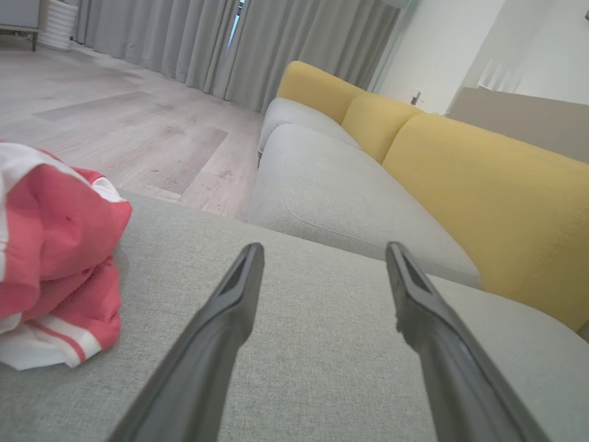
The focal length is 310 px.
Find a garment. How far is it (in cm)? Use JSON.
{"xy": [6, 259], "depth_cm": 12.9}
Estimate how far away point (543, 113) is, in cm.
119.9
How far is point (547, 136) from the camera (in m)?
1.153
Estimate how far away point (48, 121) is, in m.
1.266
